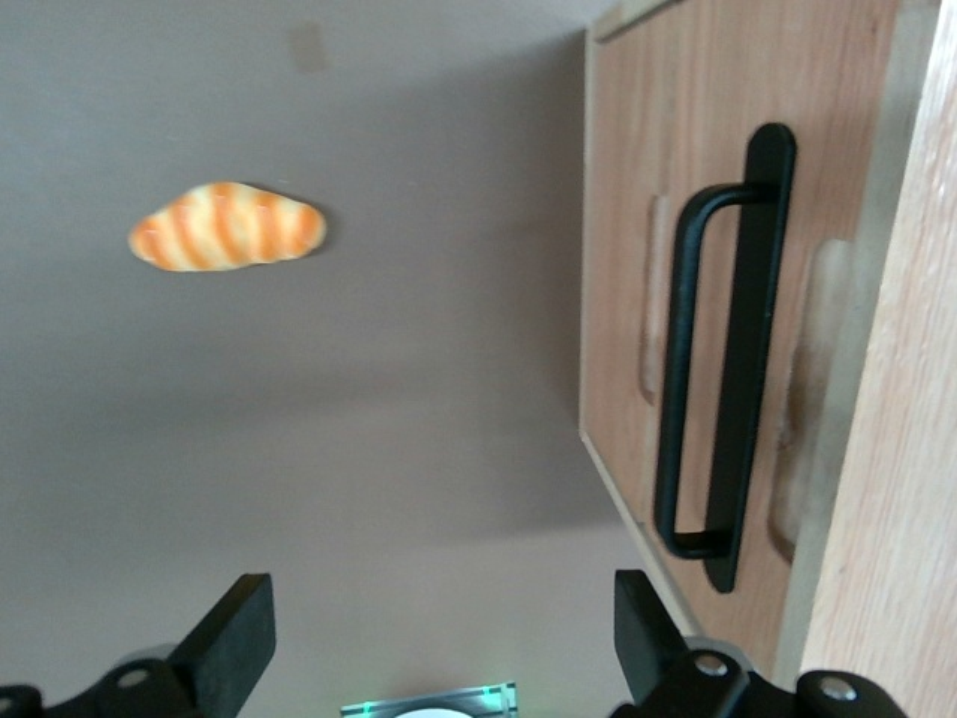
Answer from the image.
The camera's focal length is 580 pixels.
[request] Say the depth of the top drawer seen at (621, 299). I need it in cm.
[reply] Estimated at 39.6cm.
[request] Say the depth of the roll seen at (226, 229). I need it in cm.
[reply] Estimated at 41.4cm.
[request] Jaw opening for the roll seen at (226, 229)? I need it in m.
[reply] 0.062m, roughly.
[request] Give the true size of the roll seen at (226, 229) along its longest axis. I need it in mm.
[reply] It comes to about 139mm.
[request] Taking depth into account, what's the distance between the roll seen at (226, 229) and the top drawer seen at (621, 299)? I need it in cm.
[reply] Roughly 28.4cm.
